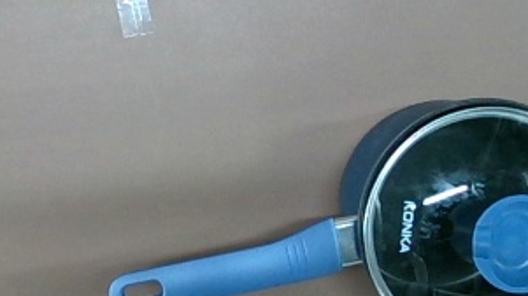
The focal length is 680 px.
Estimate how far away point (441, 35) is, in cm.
53.6
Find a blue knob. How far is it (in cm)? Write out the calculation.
Pixel: (518, 232)
Edge pixels: (520, 197), (520, 293)
Size in pixels = 293 - 197 = 96 px
Physical size ~ 5.9 cm
Distance = focal length * physical size / size in pixels = 680 * 5.9 / 96 = 41.8 cm
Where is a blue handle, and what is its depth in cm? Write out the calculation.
Pixel: (307, 256)
Edge pixels: (220, 254), (231, 294)
Size in pixels = sqrt((231 - 220)**2 + (294 - 254)**2) = 41 px
Physical size ~ 2.8 cm
Distance = focal length * physical size / size in pixels = 680 * 2.8 / 41 = 46.4 cm
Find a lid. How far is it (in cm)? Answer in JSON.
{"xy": [486, 218], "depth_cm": 42.1}
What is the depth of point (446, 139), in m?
0.463
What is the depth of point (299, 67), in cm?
53.7
